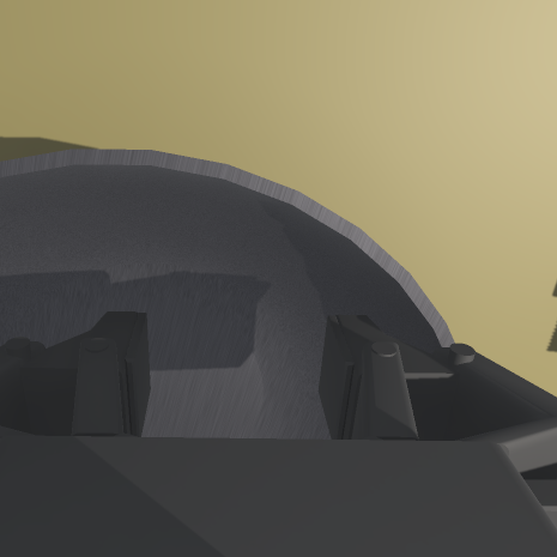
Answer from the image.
TCP lateral offset to the bowl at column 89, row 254:
4.1 cm to the left.
TCP lateral offset to the point at column 477, row 181:
7.0 cm to the right.
the point at column 232, row 212 separation from fingertips:
3.4 cm.
